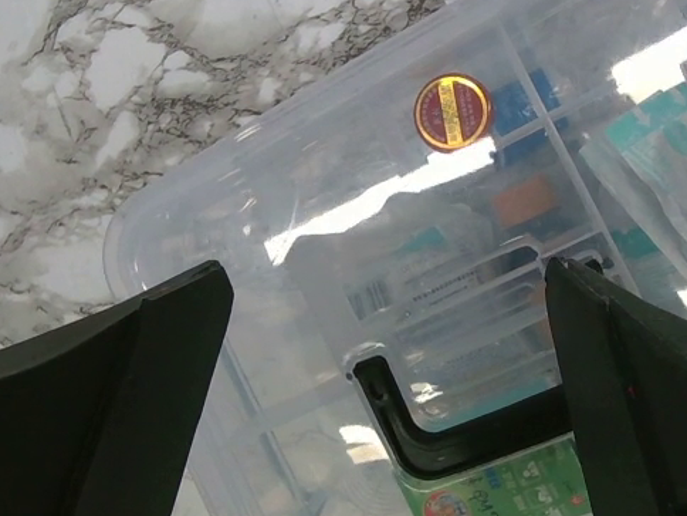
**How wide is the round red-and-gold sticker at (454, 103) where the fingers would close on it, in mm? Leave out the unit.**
22

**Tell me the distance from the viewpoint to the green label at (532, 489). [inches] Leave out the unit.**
6.5

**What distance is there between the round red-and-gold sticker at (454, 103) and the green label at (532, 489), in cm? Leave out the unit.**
11.7

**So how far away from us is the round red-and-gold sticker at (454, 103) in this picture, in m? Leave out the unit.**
0.163

